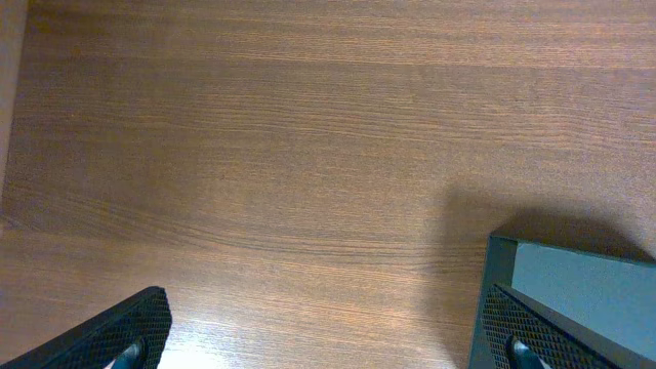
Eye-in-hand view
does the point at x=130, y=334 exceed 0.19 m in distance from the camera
no
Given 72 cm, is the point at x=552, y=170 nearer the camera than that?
yes
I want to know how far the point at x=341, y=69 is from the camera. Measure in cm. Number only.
46.5
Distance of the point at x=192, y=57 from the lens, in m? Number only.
0.490
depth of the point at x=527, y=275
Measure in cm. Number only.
34.0
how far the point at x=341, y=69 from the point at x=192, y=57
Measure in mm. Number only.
223
